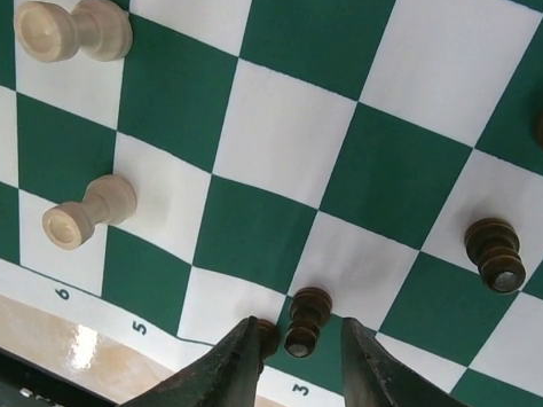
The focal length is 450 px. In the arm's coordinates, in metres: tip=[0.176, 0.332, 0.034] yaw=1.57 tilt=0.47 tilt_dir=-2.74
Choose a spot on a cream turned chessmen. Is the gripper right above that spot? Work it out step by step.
Cream turned chessmen: at (109, 202)
Going straight down, the gripper lands at: (300, 327)
Offset right in the picture ≈ -0.068 m
Offset up in the picture ≈ 0.036 m
Picture right, in the arm's axes = (cos(yaw), sin(yaw)) = (cos(1.57), sin(1.57)) = (0.001, 1.000)
Picture up, in the arm's axes = (-sin(yaw), cos(yaw)) = (-1.000, 0.001)
Move = offset right * picture right + offset up * picture up = -0.068 * (0.001, 1.000) + 0.036 * (-1.000, 0.001) = (-0.036, -0.068) m
Goal = tip + move = (0.176, 0.332) + (-0.036, -0.068) = (0.140, 0.264) m
Distance to move = sqrt((-0.036)^2 + (-0.068)^2) = 0.077 m
Lined up (within 0.02 m)? 0.077 >= 0.02, so no
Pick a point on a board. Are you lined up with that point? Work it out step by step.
Board: at (305, 137)
Going straight down, the gripper lands at: (300, 327)
Offset right in the picture ≈ -0.002 m
Offset up in the picture ≈ 0.058 m
Picture right, in the arm's axes = (cos(yaw), sin(yaw)) = (cos(1.57), sin(1.57)) = (0.001, 1.000)
Picture up, in the arm's axes = (-sin(yaw), cos(yaw)) = (-1.000, 0.001)
Move = offset right * picture right + offset up * picture up = -0.002 * (0.001, 1.000) + 0.058 * (-1.000, 0.001) = (-0.058, -0.002) m
Goal = tip + move = (0.176, 0.332) + (-0.058, -0.002) = (0.118, 0.330) m
Distance to move = sqrt((-0.058)^2 + (-0.002)^2) = 0.058 m
Lined up (within 0.02 m)? 0.058 >= 0.02, so no
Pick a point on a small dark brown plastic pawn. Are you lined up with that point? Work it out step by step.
Small dark brown plastic pawn: at (490, 239)
Going straight down, the gripper lands at: (300, 327)
Offset right in the picture ≈ 0.056 m
Offset up in the picture ≈ 0.032 m
Picture right, in the arm's axes = (cos(yaw), sin(yaw)) = (cos(1.57), sin(1.57)) = (0.001, 1.000)
Picture up, in the arm's axes = (-sin(yaw), cos(yaw)) = (-1.000, 0.001)
Move = offset right * picture right + offset up * picture up = 0.056 * (0.001, 1.000) + 0.032 * (-1.000, 0.001) = (-0.032, 0.056) m
Goal = tip + move = (0.176, 0.332) + (-0.032, 0.056) = (0.144, 0.388) m
Distance to move = sqrt((-0.032)^2 + 0.056^2) = 0.064 m
Lined up (within 0.02 m)? 0.064 >= 0.02, so no
